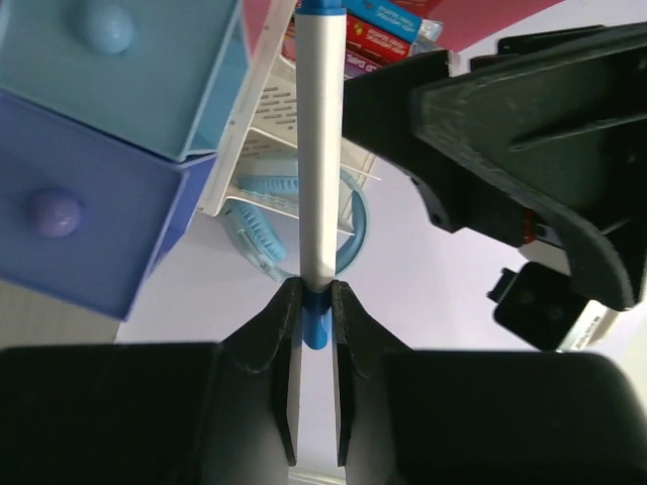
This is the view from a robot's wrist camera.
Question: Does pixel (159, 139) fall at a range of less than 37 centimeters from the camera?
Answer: yes

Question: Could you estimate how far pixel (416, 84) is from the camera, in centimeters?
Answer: 19.0 centimeters

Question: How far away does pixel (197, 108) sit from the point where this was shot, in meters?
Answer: 0.160 meters

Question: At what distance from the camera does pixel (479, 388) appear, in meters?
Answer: 0.032 meters

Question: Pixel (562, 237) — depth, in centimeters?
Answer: 15.0 centimeters

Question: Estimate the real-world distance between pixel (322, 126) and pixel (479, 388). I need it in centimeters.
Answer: 9.0 centimeters

